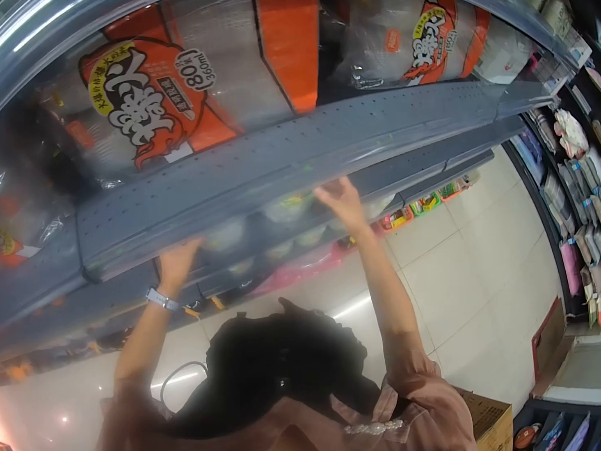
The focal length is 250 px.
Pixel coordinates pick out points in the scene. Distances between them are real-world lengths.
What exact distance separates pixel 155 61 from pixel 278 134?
0.651 feet

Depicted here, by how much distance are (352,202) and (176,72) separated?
37.0 cm

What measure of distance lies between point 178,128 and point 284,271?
3.149 feet

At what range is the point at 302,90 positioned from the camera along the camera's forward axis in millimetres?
282

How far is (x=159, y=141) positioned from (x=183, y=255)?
0.22 meters

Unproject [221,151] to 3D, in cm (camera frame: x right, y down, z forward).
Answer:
(-10.6, -10.3, 32.3)

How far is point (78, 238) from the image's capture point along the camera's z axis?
263 mm

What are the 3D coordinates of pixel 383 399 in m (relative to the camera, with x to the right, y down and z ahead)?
(0.091, 0.177, 0.206)

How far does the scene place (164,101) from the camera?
0.695ft

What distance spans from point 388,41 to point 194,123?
11.52 inches

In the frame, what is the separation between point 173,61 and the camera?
0.592ft

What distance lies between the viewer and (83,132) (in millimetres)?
186

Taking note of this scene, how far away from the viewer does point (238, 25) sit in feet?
0.61

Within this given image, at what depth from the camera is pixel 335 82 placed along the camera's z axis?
36.9 cm

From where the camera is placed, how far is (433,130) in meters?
0.39

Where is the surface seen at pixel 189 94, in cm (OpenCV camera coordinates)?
(-11.1, -13.8, 21.9)

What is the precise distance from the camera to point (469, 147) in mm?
817
